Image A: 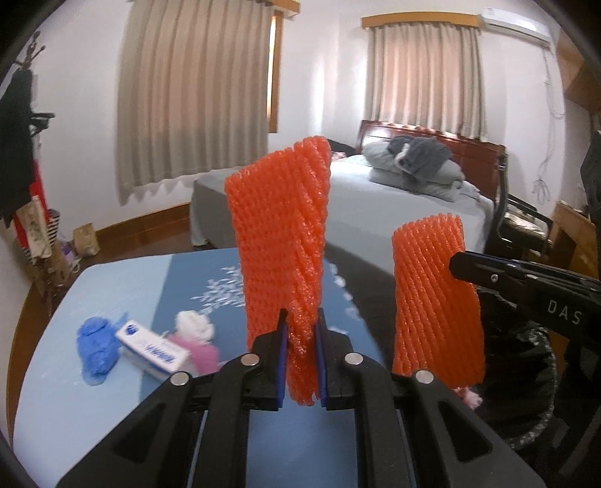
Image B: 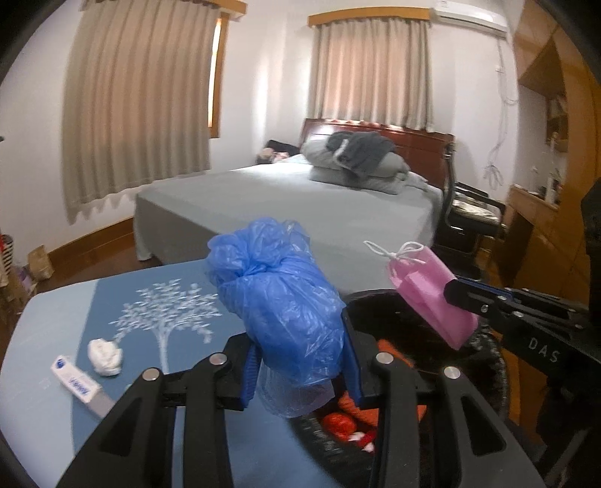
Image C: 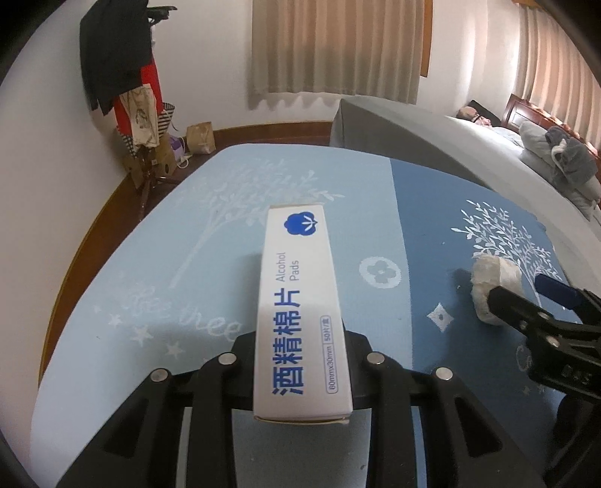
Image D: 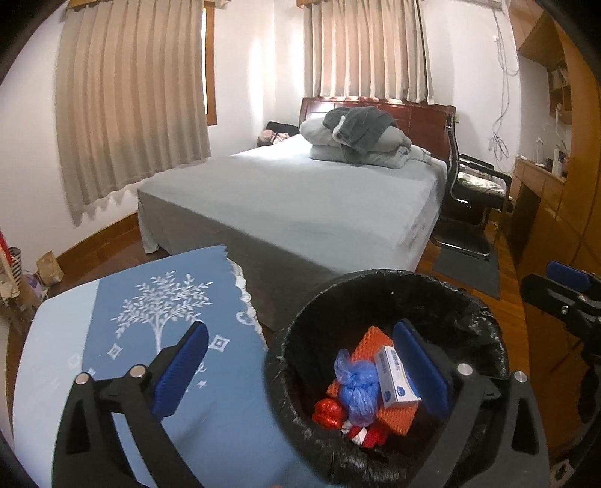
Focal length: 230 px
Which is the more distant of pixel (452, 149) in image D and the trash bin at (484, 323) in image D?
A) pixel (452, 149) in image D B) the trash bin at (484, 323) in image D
A) pixel (452, 149) in image D
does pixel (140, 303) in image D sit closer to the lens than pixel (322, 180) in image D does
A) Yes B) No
A) Yes
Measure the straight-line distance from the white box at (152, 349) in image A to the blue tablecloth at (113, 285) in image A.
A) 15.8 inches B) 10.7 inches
B) 10.7 inches
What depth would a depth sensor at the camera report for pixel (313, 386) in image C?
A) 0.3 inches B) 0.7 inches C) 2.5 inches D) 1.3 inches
C) 2.5 inches
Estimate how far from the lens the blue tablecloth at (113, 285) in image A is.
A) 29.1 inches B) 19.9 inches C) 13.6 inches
C) 13.6 inches
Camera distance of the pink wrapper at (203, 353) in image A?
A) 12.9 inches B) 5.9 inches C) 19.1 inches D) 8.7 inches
D) 8.7 inches
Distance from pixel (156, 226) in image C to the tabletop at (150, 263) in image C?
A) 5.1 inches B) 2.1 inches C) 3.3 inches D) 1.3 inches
B) 2.1 inches
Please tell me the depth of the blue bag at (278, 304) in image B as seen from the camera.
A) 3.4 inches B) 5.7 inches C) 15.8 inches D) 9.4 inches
A) 3.4 inches
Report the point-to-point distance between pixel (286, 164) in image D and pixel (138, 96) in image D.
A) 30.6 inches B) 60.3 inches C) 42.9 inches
B) 60.3 inches
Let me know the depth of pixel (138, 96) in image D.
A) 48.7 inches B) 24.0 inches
A) 48.7 inches
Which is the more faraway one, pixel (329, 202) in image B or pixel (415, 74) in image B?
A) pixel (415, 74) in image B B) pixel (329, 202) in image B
A) pixel (415, 74) in image B
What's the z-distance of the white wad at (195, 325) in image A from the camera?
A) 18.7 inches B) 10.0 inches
B) 10.0 inches
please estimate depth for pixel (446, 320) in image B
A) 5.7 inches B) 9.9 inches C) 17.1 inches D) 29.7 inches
A) 5.7 inches
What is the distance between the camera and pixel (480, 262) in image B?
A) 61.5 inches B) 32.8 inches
A) 61.5 inches
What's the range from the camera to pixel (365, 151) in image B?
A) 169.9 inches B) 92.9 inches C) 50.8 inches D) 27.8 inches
C) 50.8 inches
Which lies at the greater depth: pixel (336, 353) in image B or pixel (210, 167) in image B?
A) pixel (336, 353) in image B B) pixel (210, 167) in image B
B) pixel (210, 167) in image B
